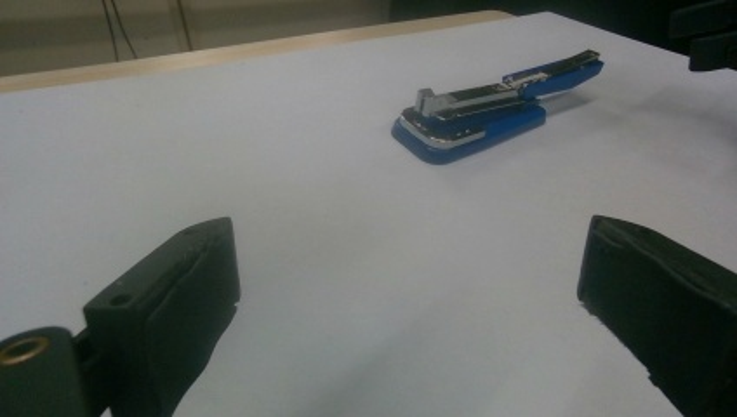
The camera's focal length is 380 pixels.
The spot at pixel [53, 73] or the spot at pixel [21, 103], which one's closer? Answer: The spot at pixel [21, 103] is nearer.
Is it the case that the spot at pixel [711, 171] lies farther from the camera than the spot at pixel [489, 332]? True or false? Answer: true
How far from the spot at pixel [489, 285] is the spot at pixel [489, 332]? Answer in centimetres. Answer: Looks like 2.7cm.
